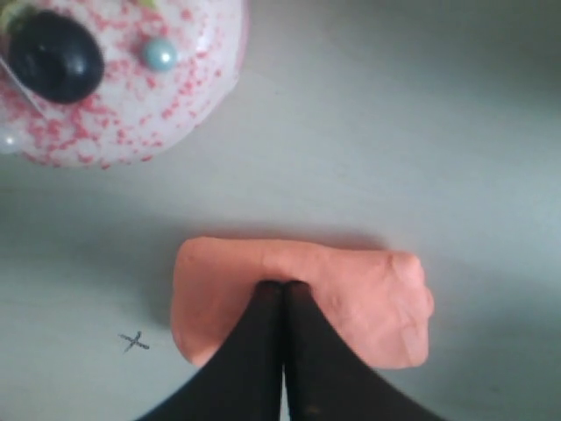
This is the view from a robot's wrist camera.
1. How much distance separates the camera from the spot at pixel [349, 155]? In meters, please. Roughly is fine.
About 0.12 m.
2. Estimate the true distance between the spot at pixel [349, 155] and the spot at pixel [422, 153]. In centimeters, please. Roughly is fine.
approx 2 cm
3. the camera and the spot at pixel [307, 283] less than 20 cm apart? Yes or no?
yes
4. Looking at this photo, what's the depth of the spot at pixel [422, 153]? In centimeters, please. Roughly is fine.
The camera is 12 cm from the spot at pixel [422, 153].
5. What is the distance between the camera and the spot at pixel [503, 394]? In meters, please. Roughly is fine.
It's about 0.14 m away.
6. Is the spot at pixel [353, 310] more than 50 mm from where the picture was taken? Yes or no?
yes
